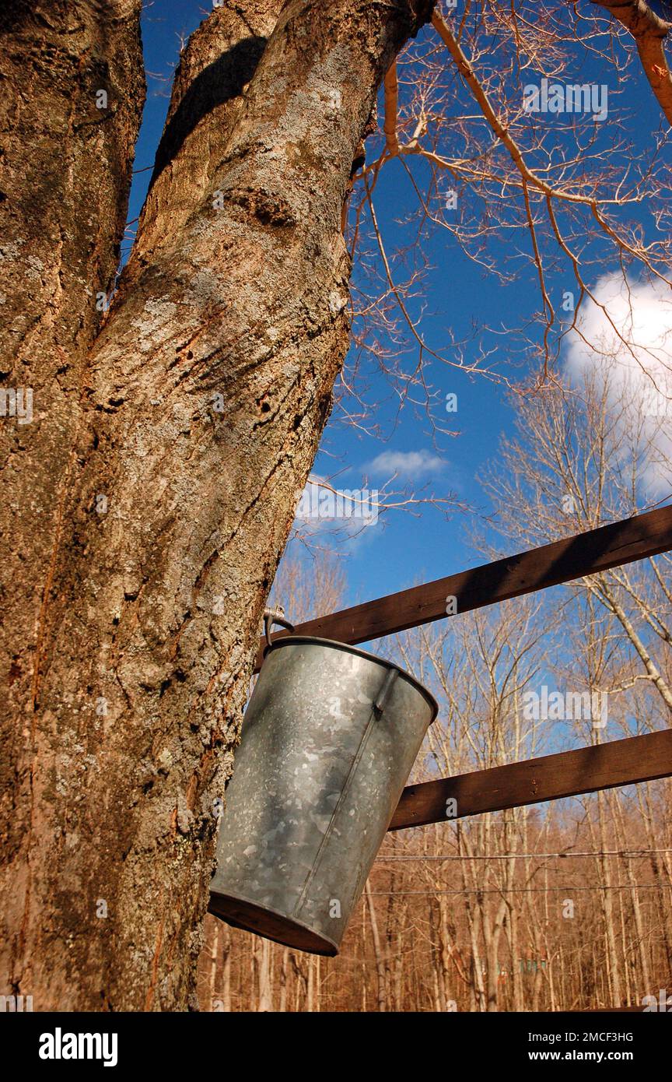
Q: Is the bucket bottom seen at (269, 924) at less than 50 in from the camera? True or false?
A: True
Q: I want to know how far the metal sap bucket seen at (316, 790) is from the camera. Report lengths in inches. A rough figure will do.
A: 37 in
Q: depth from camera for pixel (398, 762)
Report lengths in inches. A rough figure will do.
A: 39 in
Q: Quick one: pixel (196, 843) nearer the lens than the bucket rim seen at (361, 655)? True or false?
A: True
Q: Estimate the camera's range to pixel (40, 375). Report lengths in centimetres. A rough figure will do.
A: 60 cm
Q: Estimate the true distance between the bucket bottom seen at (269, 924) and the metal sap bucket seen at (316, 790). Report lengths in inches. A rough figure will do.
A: 6 in
